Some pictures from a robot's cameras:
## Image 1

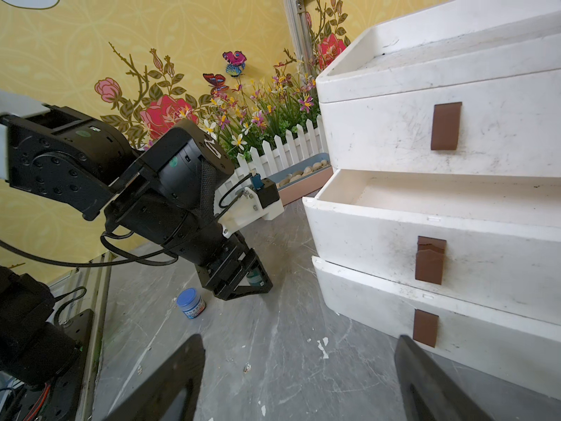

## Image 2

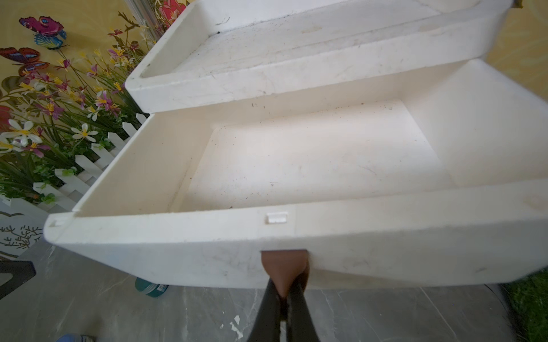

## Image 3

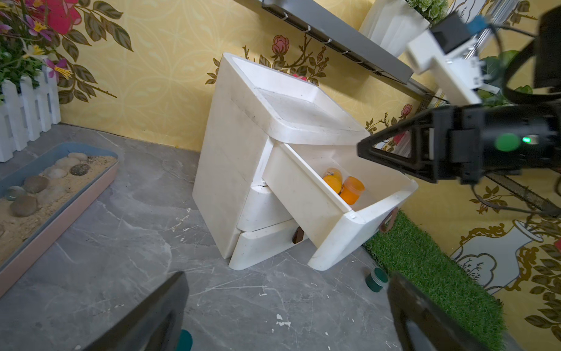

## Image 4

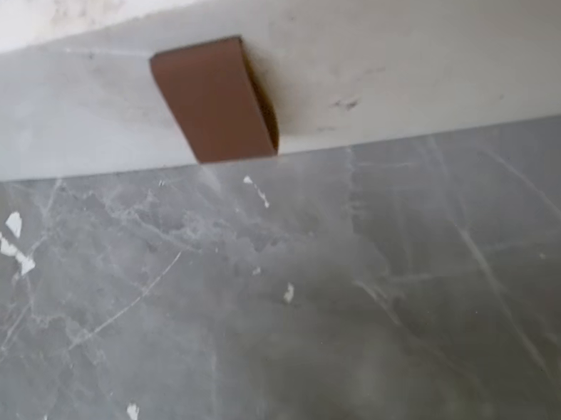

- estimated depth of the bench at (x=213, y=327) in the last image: 14.5 cm
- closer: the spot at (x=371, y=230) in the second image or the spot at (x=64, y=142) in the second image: the spot at (x=371, y=230) in the second image
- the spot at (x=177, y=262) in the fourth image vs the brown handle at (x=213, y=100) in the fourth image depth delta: 5.1 cm
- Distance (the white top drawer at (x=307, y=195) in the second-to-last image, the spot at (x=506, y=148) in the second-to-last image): 19.9 cm
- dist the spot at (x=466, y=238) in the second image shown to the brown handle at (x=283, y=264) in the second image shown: 7.2 cm
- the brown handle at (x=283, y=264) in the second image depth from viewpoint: 8.1 cm
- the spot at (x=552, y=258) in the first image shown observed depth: 14.0 cm
